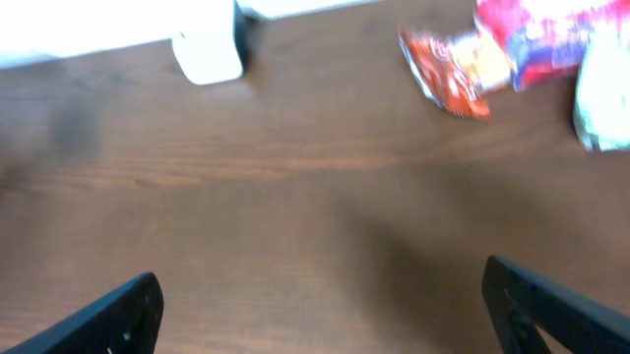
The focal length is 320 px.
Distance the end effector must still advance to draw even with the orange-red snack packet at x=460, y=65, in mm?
about 287mm
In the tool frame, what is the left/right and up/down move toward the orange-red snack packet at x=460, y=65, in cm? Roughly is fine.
16cm to the right; 4cm up
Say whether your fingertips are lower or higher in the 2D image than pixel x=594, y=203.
lower
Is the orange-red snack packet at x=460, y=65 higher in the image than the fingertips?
yes
